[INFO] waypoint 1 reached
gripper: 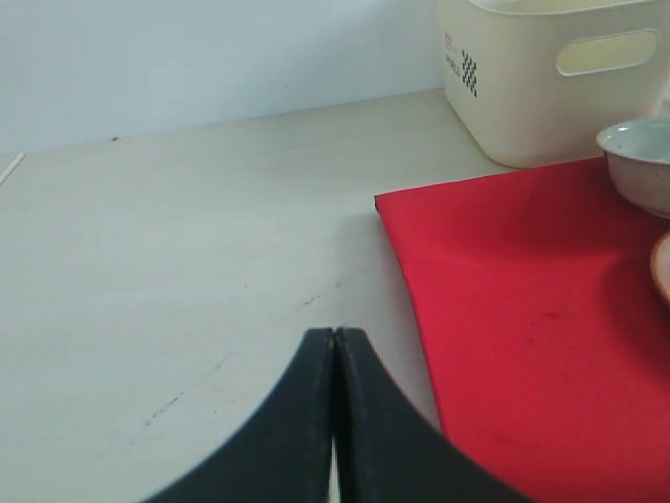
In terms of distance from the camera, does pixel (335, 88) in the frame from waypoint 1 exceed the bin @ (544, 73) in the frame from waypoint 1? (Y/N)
Y
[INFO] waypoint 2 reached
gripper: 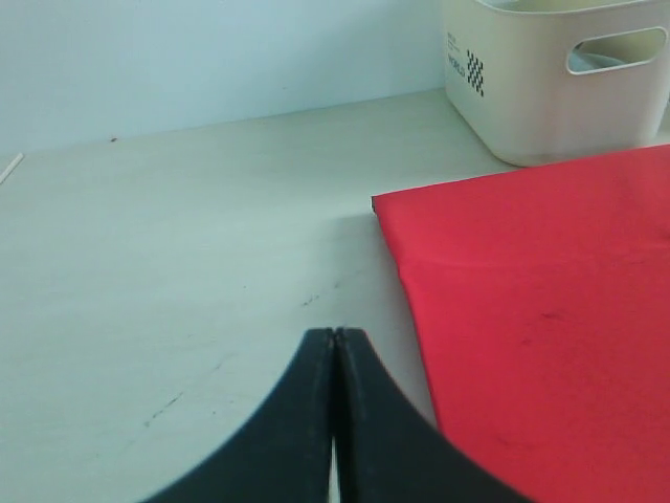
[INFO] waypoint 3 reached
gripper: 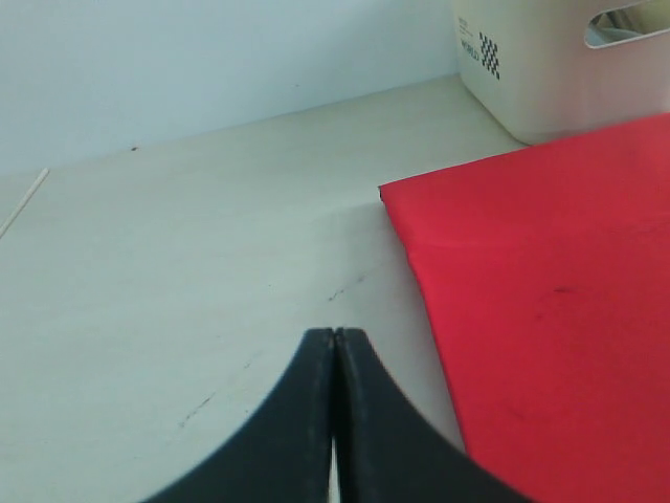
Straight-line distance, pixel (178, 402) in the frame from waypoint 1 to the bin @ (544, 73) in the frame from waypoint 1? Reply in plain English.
The distance from pixel (178, 402) in the frame from waypoint 1 to the bin @ (544, 73) in the frame from waypoint 1 is 364 mm.
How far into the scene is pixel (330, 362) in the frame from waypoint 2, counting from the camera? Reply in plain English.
From the lens, pixel (330, 362) in the frame from waypoint 2 is about 98 mm away.
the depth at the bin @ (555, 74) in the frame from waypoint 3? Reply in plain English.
Measured from the camera, the bin @ (555, 74) in the frame from waypoint 3 is 425 mm away.
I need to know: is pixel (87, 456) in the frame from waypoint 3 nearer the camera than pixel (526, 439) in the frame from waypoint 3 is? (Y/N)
N
